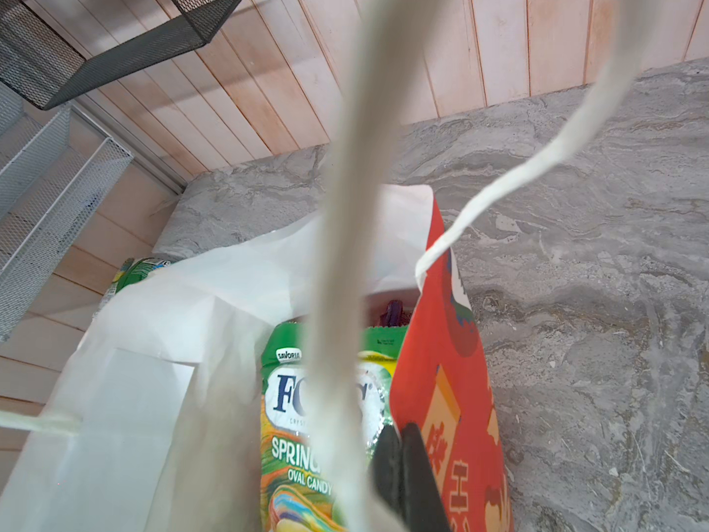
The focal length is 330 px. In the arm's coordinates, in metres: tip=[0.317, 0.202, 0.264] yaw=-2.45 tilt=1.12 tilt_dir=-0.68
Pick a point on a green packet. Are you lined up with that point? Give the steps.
Green packet: pixel (303, 522)
Spot straight below the gripper: (501, 480)
Offset right in the picture ~ -0.087 m
Offset up in the picture ~ -0.022 m
Picture right, in the arm's axes = (cos(yaw), sin(yaw)) = (cos(-2.45), sin(-2.45)) = (-0.770, -0.638)
Picture up, in the arm's axes = (-sin(yaw), cos(yaw)) = (0.638, -0.770)
Move = offset right * picture right + offset up * picture up = -0.087 * (-0.770, -0.638) + (-0.022) * (0.638, -0.770) = (0.053, 0.072) m
Goal = tip + move = (0.317, 0.202) + (0.053, 0.072) = (0.370, 0.274) m
Distance to move = sqrt(0.053**2 + 0.072**2) = 0.089 m
Lined up (within 0.02 m)? 0.089 >= 0.02, so no
